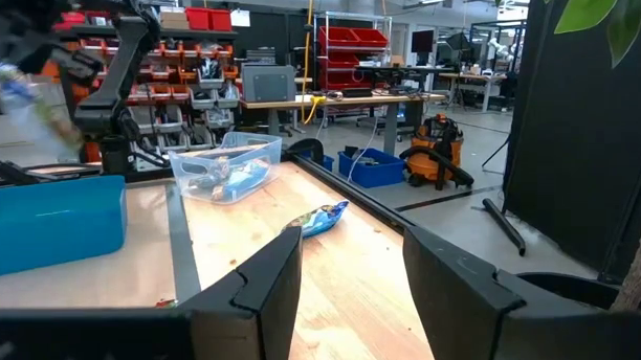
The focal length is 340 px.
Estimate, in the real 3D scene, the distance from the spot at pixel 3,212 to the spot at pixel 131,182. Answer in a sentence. The real-world distance between the spot at pixel 3,212 and the spot at pixel 131,182 is approximately 23.3 cm.
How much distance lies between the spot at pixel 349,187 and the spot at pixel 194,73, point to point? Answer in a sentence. The 3D distance between the spot at pixel 349,187 and the spot at pixel 194,73 comes to 188.9 cm.
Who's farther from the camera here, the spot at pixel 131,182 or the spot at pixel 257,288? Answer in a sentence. Checking the spot at pixel 131,182 against the spot at pixel 257,288, the farther from the camera turns out to be the spot at pixel 131,182.
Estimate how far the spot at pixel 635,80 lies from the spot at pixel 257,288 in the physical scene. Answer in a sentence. Taking depth into account, the spot at pixel 257,288 and the spot at pixel 635,80 are 215.0 cm apart.
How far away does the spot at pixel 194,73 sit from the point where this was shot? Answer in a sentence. The distance from the camera to the spot at pixel 194,73 is 215.4 cm.
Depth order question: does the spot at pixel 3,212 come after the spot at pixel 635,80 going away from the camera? No.
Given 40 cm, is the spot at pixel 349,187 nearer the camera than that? No.
